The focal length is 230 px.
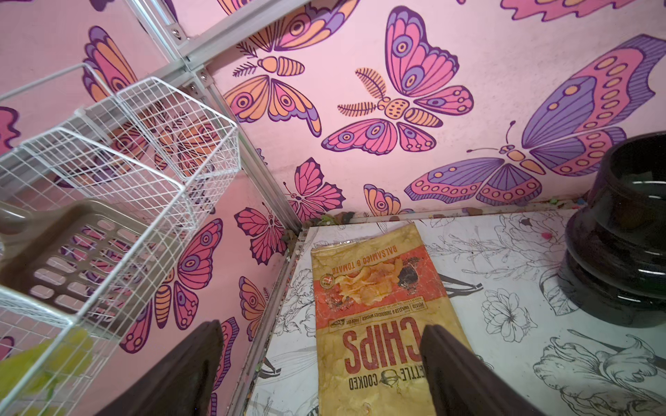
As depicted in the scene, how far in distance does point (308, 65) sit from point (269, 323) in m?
0.448

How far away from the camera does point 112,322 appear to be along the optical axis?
0.171 meters

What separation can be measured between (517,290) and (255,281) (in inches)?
17.97

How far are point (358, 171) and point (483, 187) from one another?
0.228 metres

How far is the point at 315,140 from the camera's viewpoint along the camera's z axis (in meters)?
0.463

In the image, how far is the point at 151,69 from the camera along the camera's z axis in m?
0.363

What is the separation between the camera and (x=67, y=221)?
0.687ft

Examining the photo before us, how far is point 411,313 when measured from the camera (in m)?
0.341

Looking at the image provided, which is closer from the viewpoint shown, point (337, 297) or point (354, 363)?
point (354, 363)

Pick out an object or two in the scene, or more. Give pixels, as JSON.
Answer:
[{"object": "black ribbed cylinder", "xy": [623, 234]}]

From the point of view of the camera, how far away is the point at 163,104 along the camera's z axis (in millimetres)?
355

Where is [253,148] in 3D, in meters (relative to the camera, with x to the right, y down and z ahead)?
(-0.150, -0.112, 0.506)

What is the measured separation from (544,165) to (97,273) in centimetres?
59.1

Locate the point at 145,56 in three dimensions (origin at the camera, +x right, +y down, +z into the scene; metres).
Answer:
(-0.270, -0.211, 0.357)

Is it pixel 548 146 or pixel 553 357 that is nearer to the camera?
pixel 553 357

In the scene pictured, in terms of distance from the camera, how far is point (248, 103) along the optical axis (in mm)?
448

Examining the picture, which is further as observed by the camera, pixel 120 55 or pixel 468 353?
pixel 120 55

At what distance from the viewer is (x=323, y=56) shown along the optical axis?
362 mm
